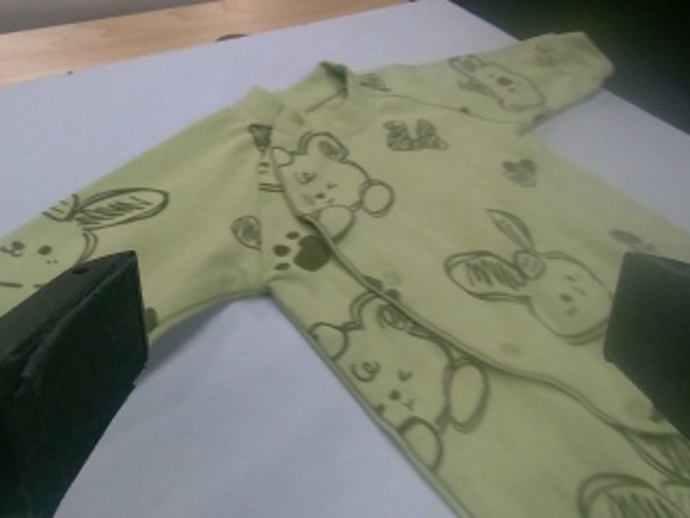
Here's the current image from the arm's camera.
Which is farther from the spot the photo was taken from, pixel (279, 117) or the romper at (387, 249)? pixel (279, 117)
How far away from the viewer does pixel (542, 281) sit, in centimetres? 25.2 cm
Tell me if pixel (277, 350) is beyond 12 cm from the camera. yes
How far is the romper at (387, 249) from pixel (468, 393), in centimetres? 8.1 cm
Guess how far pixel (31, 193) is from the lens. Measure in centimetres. 21.9 cm
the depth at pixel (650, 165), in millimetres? 368 mm
